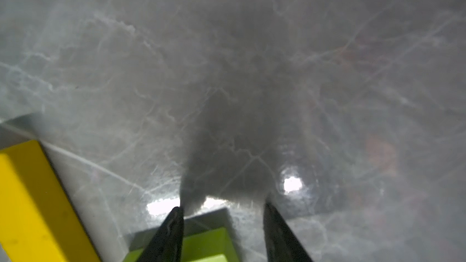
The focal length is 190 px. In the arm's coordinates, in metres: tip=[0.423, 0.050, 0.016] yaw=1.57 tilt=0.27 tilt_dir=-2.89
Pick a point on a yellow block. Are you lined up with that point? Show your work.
Yellow block: pixel (11, 184)
Going straight down, the gripper lands at: (217, 214)
Error right in the picture ≈ -0.091 m
Error up in the picture ≈ 0.021 m
Picture right, in the arm's axes = (cos(yaw), sin(yaw)) = (cos(1.57), sin(1.57)) = (0.001, 1.000)
Picture up, in the arm's axes = (-sin(yaw), cos(yaw)) = (-1.000, 0.001)
Move = error right × picture right + error up × picture up = -0.091 × (0.001, 1.000) + 0.021 × (-1.000, 0.001) = (-0.021, -0.091) m
Goal = tip + move = (0.423, 0.050) + (-0.021, -0.091) = (0.402, -0.041) m
Distance to move = √((-0.021)² + (-0.091)²) = 0.093 m
Lined up (within 0.02 m)? 0.093 ≥ 0.02, so no
